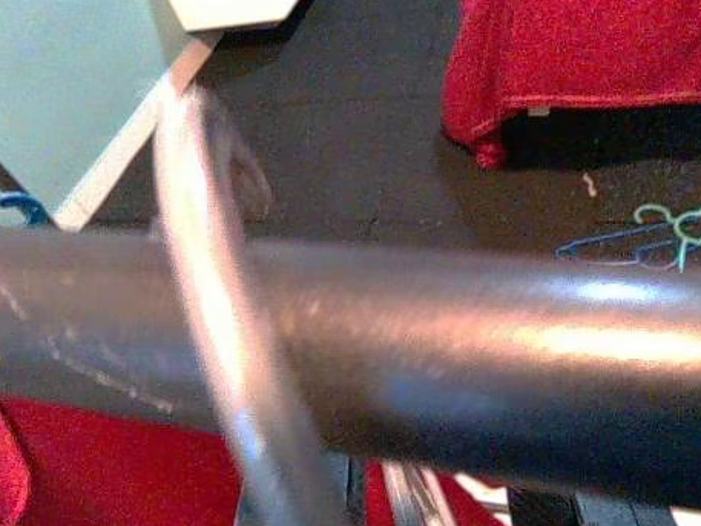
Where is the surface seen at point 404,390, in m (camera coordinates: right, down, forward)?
(0.006, 0.015, 0.073)

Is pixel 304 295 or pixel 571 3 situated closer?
pixel 304 295

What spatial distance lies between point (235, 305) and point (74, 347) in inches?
0.88

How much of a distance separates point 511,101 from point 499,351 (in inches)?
44.30

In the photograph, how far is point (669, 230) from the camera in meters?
1.11

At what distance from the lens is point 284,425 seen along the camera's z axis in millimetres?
76

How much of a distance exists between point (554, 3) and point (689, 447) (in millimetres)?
1092

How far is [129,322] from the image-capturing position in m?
0.08

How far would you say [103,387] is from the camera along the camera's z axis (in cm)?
8.2

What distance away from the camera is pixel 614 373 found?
0.201 ft

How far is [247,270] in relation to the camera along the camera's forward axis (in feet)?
0.26

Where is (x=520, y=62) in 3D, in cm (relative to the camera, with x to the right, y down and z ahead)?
(29.7, -34.9, 107.8)

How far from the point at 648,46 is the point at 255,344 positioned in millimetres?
1114

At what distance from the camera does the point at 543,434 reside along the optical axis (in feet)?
0.23

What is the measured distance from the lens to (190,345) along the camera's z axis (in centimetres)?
7.8

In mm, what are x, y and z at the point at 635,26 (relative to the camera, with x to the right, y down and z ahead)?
(462, -382, 991)

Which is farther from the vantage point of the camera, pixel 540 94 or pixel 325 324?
pixel 540 94

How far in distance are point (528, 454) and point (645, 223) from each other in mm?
1191

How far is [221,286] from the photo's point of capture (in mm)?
77

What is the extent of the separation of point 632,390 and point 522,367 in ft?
0.04
